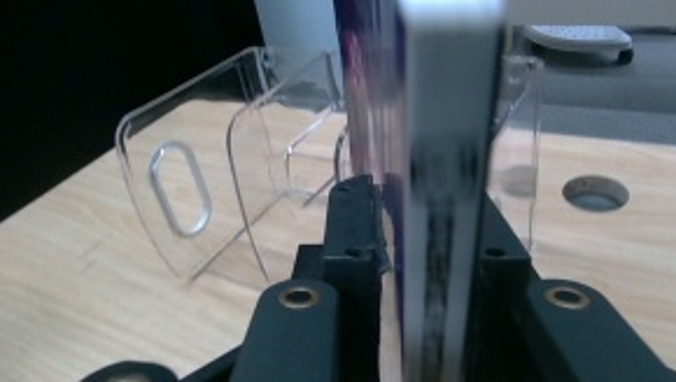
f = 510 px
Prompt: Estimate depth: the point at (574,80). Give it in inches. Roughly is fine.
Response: 70 in

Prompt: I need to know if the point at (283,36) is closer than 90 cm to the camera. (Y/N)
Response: N

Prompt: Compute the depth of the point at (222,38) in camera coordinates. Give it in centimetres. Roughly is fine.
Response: 175 cm

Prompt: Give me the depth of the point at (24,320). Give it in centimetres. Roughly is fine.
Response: 42 cm

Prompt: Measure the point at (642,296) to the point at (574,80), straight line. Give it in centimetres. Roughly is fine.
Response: 167 cm

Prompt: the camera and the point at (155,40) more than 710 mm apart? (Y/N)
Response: Y

